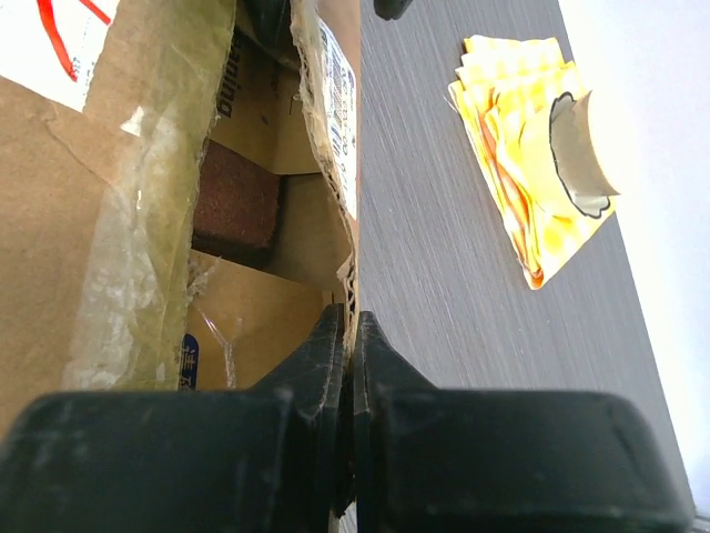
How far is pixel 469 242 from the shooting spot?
409 mm

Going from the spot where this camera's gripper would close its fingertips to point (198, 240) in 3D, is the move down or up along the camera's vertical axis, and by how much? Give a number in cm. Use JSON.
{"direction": "up", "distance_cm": 2.8}

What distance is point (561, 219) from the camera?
0.50 metres

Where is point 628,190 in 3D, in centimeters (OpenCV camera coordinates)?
(29.2, -8.1, 46.2)

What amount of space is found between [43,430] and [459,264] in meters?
0.38

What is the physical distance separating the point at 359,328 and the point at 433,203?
284mm

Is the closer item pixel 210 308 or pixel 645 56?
pixel 210 308

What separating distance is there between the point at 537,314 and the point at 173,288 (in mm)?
426

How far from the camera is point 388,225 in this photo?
1.137ft

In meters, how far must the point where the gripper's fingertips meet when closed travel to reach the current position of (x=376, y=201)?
0.21

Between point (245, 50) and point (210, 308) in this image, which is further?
point (245, 50)

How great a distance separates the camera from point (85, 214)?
0.346 feet

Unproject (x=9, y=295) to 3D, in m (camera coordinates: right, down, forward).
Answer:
(-0.075, 0.006, 0.093)

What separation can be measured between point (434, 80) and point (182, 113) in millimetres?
330

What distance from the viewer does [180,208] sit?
0.419 feet

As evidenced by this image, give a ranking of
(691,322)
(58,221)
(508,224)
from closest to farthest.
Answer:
(58,221) → (508,224) → (691,322)

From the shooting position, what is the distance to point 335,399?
7.5 centimetres

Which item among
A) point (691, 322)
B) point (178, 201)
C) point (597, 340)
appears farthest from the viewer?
point (691, 322)

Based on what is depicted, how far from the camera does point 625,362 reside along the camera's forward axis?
23.17 inches

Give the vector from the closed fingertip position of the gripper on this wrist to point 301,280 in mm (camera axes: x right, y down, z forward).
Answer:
(-20, -12, 27)

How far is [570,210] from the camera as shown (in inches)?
17.91

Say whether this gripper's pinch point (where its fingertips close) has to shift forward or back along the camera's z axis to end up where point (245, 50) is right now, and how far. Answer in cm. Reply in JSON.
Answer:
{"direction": "forward", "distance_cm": 3.2}

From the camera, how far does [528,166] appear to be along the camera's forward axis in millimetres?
456

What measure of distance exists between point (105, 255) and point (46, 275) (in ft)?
0.04

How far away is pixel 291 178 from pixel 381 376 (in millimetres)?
128

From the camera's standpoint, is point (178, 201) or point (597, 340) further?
point (597, 340)

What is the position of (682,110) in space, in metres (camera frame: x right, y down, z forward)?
(0.434, -0.207, 0.571)
